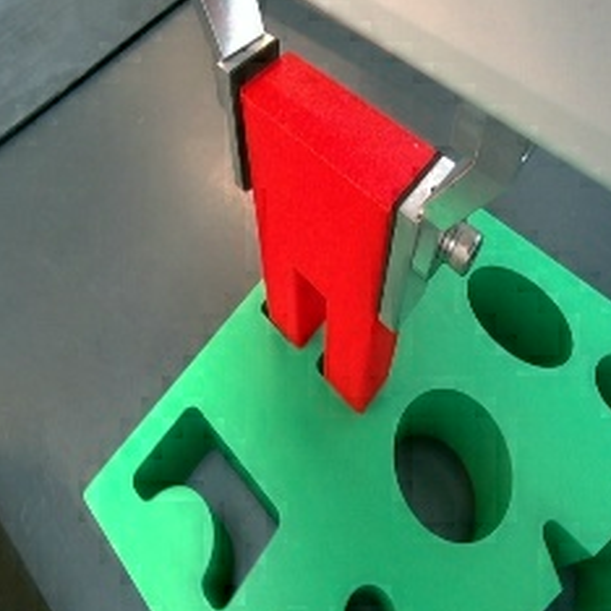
estimated 3D distance, the surface at <236, 191> to the surface at <16, 533> - 21.7 centimetres.
the surface at <236, 191> depth from viewpoint - 32.0 centimetres.
the surface at <601, 275> farther than the surface at <231, 374> by - 7.8 centimetres.
deeper of the surface at <168, 481> and the surface at <594, 228> - The surface at <594, 228>.
